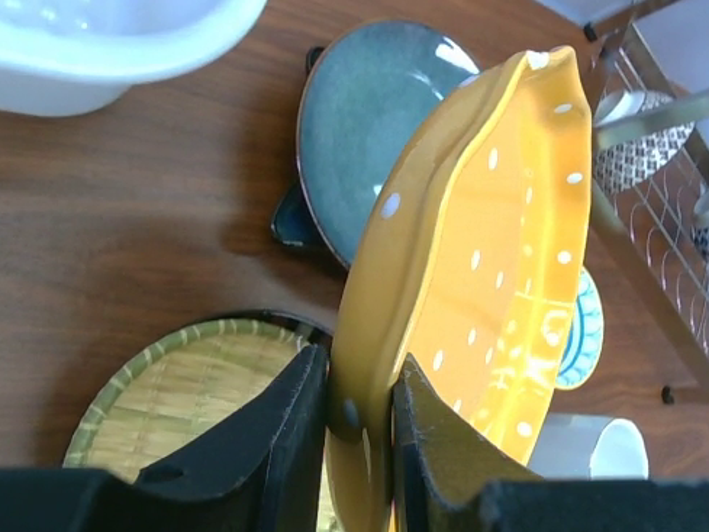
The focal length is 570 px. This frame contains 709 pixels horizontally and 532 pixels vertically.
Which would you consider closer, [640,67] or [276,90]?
[276,90]

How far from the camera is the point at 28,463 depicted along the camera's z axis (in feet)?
1.017

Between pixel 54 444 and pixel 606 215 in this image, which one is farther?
pixel 606 215

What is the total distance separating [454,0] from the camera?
54.7 cm

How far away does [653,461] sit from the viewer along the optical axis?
662mm

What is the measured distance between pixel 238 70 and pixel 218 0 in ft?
0.524

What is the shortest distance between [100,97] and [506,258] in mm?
235

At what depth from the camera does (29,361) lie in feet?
1.034

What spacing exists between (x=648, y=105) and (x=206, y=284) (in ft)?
1.387

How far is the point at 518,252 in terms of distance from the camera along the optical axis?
0.240m

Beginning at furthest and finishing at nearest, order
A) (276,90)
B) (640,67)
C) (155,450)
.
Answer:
(640,67), (276,90), (155,450)

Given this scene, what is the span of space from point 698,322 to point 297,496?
28.57 inches

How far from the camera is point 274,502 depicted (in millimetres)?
79

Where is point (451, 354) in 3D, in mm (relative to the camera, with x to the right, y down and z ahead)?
(35, 32, 203)

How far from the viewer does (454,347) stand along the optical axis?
0.204m

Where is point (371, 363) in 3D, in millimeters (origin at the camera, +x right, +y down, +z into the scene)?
(4, 21, 124)

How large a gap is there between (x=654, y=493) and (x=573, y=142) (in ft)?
0.717

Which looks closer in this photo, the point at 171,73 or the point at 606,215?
the point at 171,73

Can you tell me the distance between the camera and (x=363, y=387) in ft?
0.411

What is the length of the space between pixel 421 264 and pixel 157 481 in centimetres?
7.0

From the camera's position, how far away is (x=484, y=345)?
22.9 cm

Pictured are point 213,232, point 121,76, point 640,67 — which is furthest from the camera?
point 640,67

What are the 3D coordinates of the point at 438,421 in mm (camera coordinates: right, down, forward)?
(14, 26, 94)
